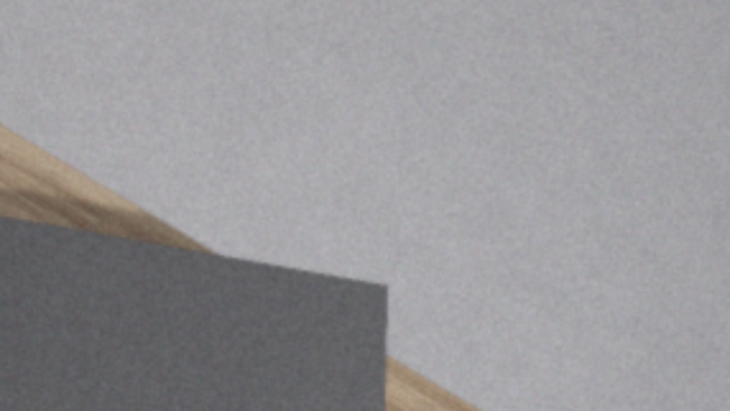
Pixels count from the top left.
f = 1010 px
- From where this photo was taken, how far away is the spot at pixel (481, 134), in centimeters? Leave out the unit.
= 149.5
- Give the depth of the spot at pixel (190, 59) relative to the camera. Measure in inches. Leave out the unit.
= 55.1
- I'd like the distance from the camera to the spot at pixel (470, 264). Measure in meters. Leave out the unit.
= 1.385
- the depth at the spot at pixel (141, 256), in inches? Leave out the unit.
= 12.6
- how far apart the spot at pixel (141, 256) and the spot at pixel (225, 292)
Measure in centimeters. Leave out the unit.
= 2.9
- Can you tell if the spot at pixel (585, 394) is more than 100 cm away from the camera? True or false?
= true
